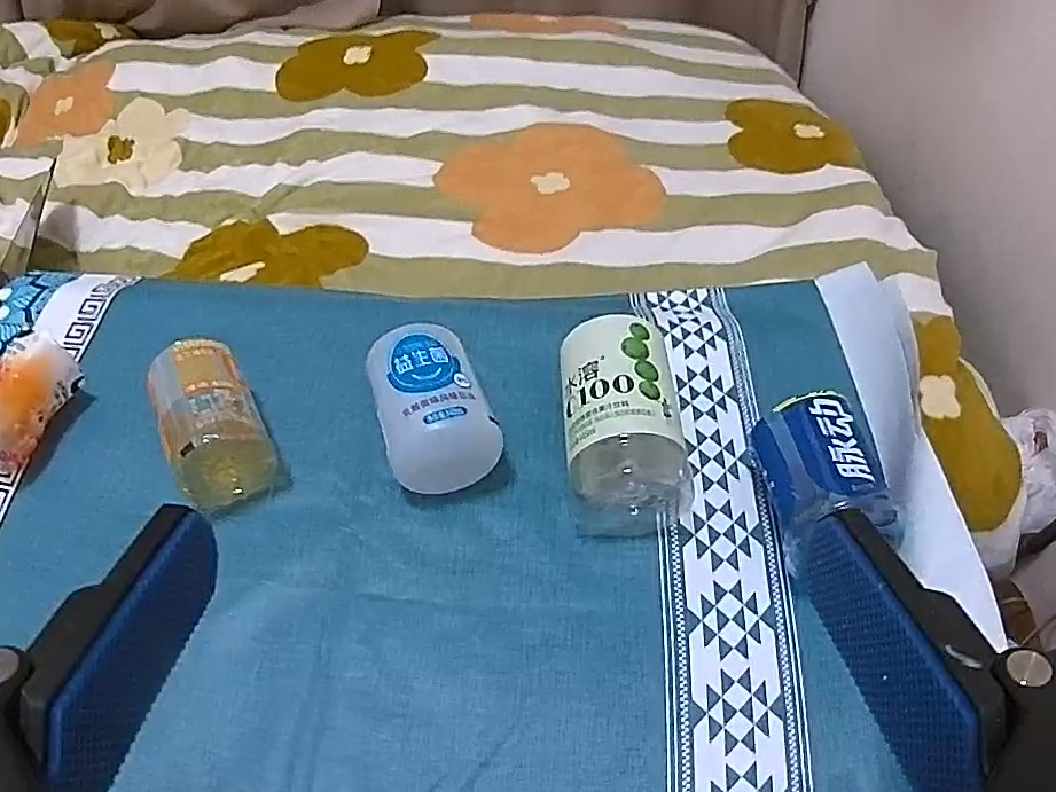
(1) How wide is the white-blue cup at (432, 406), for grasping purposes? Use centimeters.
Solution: 5.5cm.
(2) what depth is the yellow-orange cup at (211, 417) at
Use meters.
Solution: 0.336m.
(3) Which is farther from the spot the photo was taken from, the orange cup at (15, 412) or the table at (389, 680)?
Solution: The orange cup.
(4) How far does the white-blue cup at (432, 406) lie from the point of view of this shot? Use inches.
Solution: 13.4in.
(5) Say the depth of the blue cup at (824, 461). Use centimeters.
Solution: 31.6cm.
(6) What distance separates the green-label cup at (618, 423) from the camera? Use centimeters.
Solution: 33.4cm.
